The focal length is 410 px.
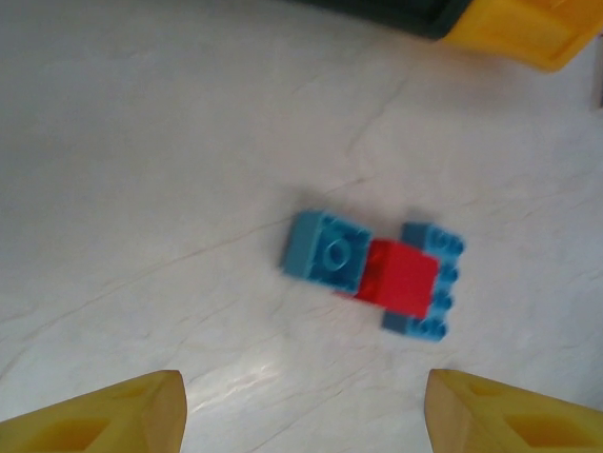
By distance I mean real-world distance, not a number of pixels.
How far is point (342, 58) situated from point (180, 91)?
3.48 inches

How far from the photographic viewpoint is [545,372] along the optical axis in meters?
0.351

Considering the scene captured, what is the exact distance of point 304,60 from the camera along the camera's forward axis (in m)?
0.198

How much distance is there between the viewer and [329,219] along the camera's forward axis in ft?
0.605

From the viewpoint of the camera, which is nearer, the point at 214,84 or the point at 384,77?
the point at 214,84

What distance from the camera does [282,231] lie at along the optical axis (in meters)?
0.196

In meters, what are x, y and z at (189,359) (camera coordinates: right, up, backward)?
(-0.047, -0.056, -0.173)

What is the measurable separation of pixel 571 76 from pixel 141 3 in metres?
0.350

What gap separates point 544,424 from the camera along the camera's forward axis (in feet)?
0.225

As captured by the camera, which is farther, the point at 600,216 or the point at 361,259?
the point at 600,216

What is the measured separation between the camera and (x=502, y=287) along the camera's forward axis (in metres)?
0.305

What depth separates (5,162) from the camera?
0.444ft

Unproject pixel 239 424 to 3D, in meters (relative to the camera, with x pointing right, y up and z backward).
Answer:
(-0.029, -0.091, -0.188)

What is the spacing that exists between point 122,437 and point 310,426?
0.549 ft

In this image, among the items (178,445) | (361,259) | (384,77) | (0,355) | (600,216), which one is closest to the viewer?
(178,445)

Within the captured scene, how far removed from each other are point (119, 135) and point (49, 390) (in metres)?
0.095

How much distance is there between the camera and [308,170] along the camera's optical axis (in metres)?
0.203

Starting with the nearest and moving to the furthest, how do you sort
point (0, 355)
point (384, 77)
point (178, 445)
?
point (178, 445)
point (0, 355)
point (384, 77)

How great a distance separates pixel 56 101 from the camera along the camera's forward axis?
0.142 m

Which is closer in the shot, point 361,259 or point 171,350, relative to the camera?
point 171,350

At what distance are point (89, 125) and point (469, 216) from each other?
0.231 meters

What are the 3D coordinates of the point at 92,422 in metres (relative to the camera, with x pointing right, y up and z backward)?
(-0.035, -0.033, -0.068)

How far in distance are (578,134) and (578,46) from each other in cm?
12.6
